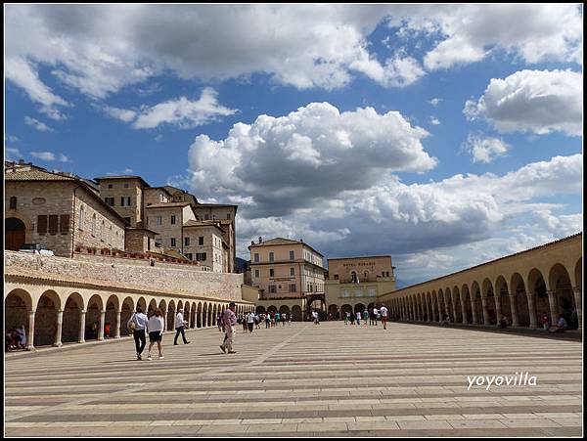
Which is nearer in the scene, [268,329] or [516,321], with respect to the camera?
[516,321]

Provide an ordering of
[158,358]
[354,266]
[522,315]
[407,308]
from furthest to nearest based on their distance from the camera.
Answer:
[354,266]
[407,308]
[522,315]
[158,358]

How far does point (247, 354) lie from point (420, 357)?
556 centimetres

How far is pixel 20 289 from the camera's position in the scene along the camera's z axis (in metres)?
18.9

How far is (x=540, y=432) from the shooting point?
492cm

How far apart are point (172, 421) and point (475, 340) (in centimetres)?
1471

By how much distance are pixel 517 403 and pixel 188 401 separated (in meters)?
4.88

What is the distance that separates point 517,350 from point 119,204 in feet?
211

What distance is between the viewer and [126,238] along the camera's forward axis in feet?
178

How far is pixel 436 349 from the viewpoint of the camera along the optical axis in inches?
571

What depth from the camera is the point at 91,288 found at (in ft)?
79.8

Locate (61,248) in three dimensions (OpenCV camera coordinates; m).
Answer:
(-18.91, 2.31, 36.97)

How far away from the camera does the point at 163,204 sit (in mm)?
67625

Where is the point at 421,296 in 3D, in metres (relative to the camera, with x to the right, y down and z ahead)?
(13.82, 8.26, 49.16)

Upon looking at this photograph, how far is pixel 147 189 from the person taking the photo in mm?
71312

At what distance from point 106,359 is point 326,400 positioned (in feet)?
35.2

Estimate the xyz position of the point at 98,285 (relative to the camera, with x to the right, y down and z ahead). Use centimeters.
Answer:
(-1071, 354, 2492)

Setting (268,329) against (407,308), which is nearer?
(268,329)

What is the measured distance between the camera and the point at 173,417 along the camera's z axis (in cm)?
614

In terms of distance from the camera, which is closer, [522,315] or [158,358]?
[158,358]

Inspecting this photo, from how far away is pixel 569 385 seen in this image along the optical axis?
24.7 ft

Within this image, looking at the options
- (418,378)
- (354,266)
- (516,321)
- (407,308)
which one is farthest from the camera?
(354,266)

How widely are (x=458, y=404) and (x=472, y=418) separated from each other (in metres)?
0.79
